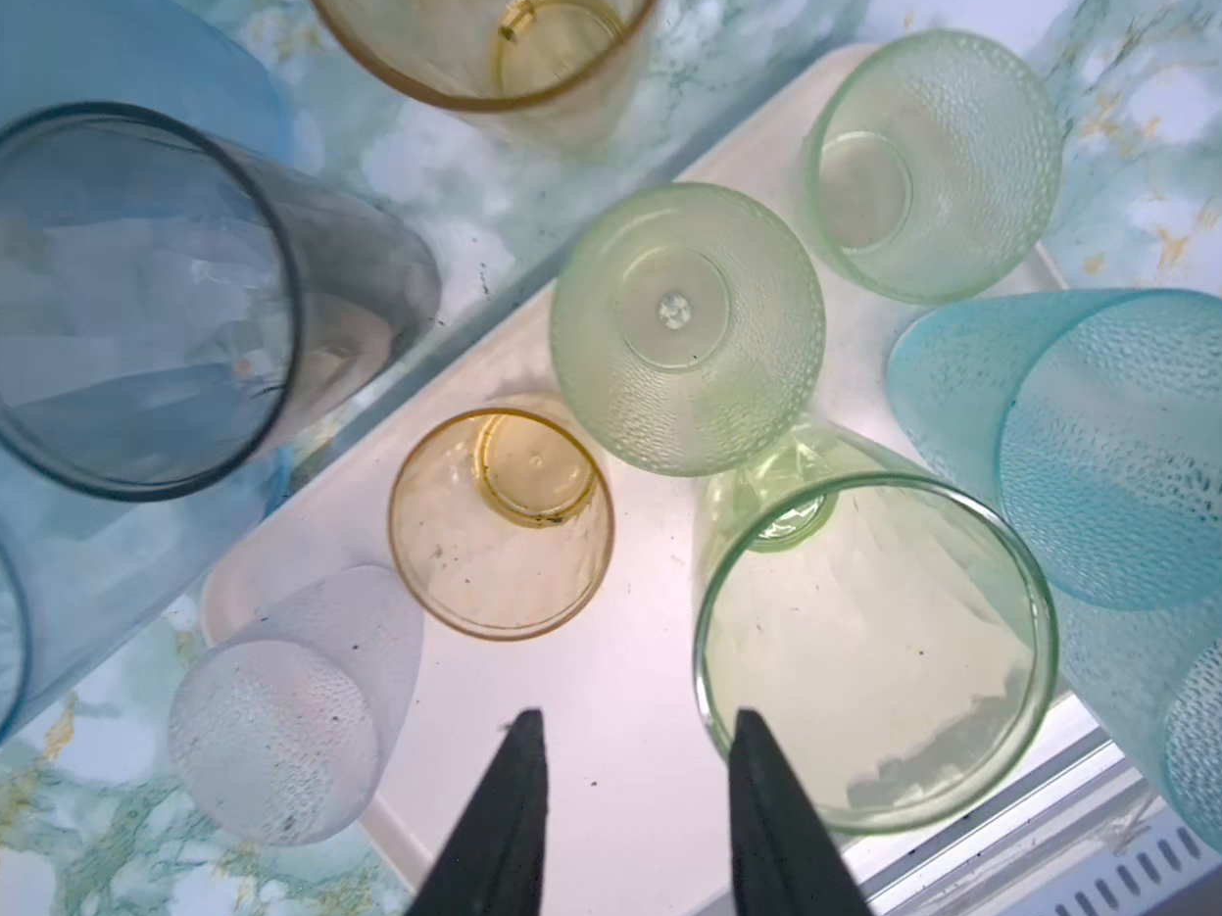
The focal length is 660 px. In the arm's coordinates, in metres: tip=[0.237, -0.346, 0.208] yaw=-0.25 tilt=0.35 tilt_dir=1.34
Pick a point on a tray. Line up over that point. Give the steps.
Tray: pixel (634, 902)
Where the gripper would land: (625, 440)
Offset right in the image ≈ 0.004 m
Offset up in the image ≈ -0.214 m
Image right, in the arm's axes = (cos(yaw), sin(yaw)) = (cos(-0.25), sin(-0.25)) = (0.969, -0.247)
Image up, in the arm's axes = (-sin(yaw), cos(yaw)) = (0.247, 0.969)
Move = offset right × image right + offset up × image up = 0.004 × (0.969, -0.247) + (-0.214) × (0.247, 0.969) = (-0.049, -0.208) m
Target = tip + move = (0.237, -0.346) + (-0.049, -0.208) = (0.188, -0.554) m
Length of the move = √((-0.049)² + (-0.208)²) = 0.214 m
Lined up before moving (within 0.02 m)? 0.214 ≥ 0.02, so no
